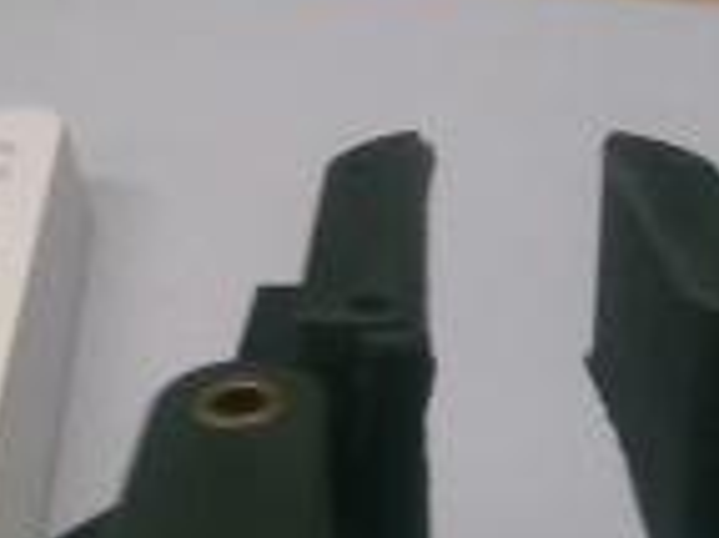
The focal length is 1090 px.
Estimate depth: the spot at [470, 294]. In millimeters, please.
About 287 millimeters from the camera.
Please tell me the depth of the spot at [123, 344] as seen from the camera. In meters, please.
0.281 meters.
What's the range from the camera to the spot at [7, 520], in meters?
0.215 meters.
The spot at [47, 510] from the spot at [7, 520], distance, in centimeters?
It's about 2.4 centimeters.
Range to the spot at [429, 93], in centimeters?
Estimated at 37.8 centimeters.
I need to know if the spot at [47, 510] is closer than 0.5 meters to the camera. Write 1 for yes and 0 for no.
1
